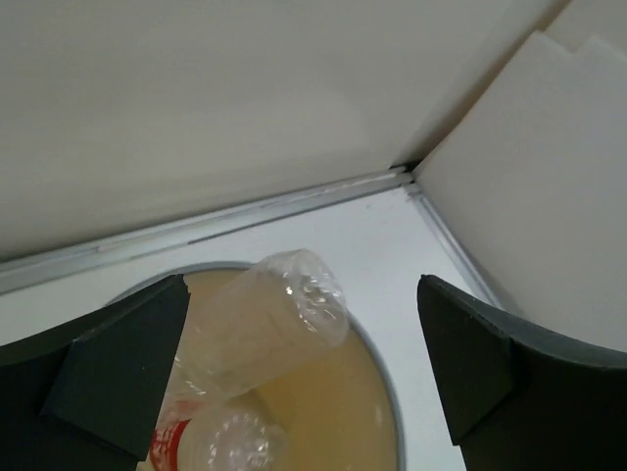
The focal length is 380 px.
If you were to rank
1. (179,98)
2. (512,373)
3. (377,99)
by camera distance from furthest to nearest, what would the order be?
(377,99)
(179,98)
(512,373)

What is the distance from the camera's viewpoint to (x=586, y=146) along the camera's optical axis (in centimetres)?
60.0

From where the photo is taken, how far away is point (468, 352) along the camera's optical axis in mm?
102

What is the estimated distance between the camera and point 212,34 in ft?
1.150

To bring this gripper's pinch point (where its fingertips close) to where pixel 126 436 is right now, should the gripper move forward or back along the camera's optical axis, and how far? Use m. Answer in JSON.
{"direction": "back", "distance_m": 0.048}

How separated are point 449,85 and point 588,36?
20.6 centimetres

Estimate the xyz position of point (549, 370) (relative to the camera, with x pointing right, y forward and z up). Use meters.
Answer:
(0.041, 0.067, -0.023)

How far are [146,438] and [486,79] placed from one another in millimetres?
771

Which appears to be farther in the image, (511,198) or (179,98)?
(511,198)

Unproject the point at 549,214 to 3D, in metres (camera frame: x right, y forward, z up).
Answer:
(0.406, 0.663, 0.046)

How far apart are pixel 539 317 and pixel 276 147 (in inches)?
22.57

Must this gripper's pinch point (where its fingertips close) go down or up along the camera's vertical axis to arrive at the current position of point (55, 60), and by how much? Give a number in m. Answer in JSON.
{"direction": "up", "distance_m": 0.160}

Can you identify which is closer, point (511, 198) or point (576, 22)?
point (576, 22)

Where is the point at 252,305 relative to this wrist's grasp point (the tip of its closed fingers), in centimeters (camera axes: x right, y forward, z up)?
(-4.9, 17.8, -3.9)

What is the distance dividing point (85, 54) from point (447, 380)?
35.6 cm

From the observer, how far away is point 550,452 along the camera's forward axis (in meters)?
0.071

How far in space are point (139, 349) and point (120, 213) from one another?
454 mm

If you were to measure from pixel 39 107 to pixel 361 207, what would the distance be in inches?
20.20

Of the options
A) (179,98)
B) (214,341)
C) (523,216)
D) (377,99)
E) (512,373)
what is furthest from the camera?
(523,216)

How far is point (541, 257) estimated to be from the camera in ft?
2.258

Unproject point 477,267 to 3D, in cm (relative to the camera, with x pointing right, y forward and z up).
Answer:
(32.8, 77.6, -5.3)

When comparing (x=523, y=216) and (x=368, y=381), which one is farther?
(x=523, y=216)

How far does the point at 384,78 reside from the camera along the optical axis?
53.9 cm

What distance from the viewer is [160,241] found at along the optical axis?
55.1cm

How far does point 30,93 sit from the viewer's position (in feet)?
1.032

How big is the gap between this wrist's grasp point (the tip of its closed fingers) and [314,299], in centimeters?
16.3

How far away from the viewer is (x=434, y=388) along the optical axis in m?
0.586
